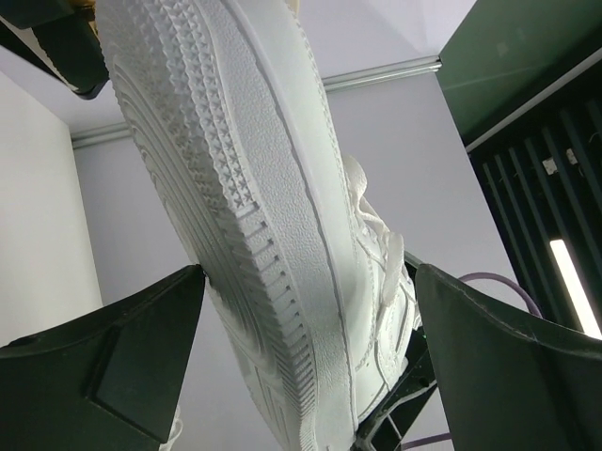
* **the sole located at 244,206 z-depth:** 0.105 meters
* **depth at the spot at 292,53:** 0.103 meters
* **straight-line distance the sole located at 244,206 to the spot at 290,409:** 0.087 meters
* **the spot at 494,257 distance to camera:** 0.891 meters
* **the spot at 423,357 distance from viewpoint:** 0.284 meters
